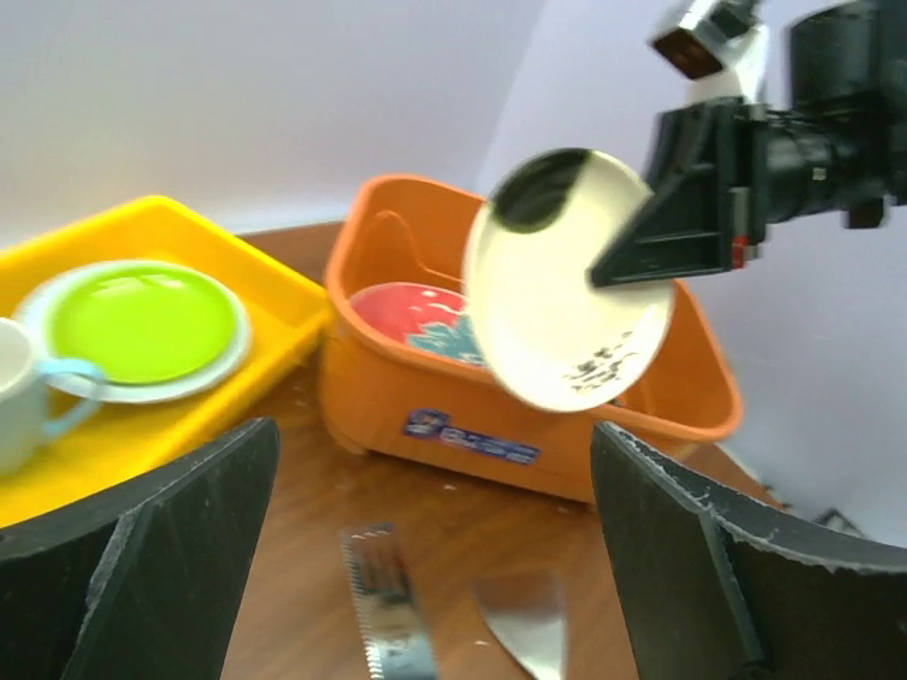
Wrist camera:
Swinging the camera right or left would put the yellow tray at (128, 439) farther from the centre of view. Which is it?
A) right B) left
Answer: A
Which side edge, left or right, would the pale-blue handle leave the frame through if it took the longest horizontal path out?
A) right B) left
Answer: A
